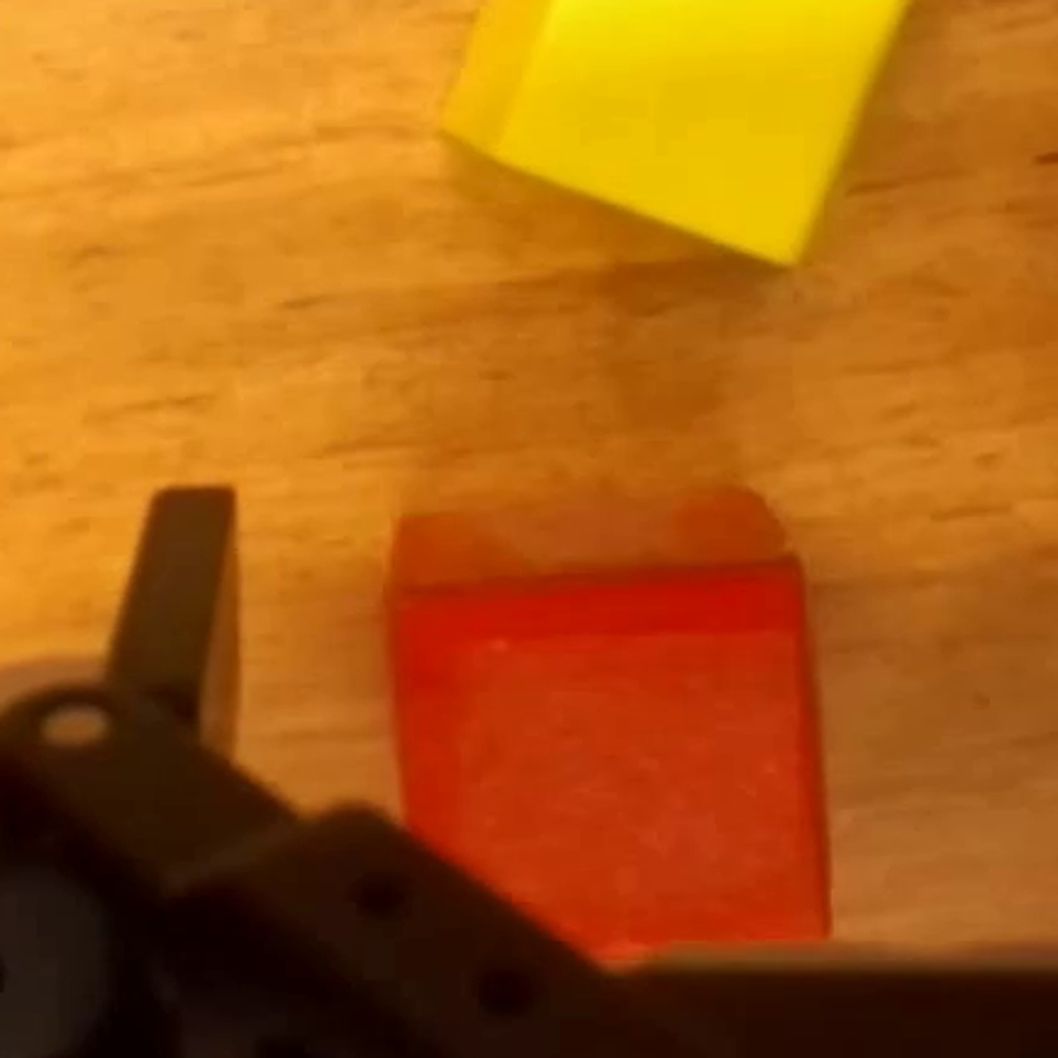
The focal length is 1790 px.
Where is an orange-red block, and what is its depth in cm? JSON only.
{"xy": [600, 625], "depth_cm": 15.5}
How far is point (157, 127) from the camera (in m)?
0.180
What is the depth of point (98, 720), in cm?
11.6
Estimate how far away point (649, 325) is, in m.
0.181
